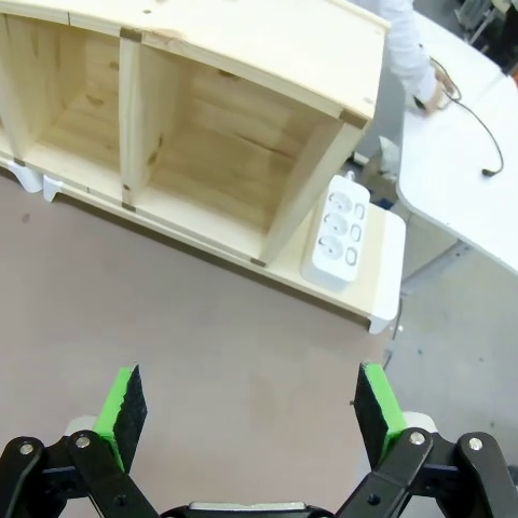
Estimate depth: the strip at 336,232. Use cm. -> 54 centimeters, roughly.
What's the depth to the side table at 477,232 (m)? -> Roughly 0.77 meters.
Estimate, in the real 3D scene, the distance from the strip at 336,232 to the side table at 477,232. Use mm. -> Straight line: 464 millimeters.
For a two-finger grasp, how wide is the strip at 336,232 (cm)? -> I'd say 8 centimeters.
